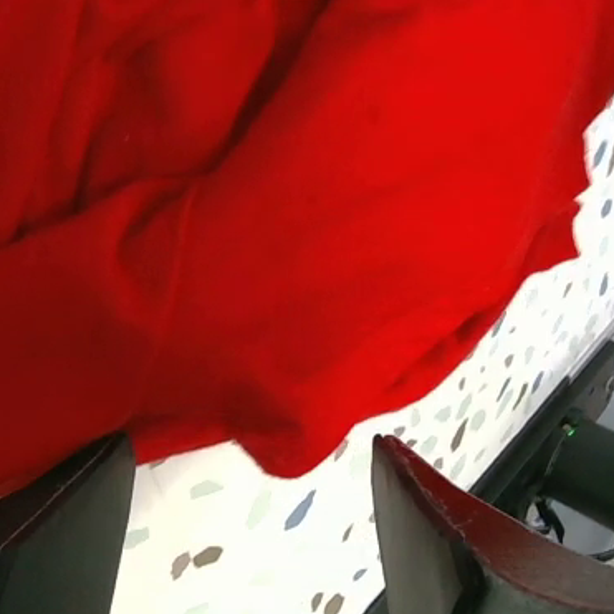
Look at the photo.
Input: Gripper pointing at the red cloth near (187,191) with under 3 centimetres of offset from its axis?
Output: no
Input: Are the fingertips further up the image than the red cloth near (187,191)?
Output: no
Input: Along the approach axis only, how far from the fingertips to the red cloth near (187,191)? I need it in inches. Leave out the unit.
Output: 0.8
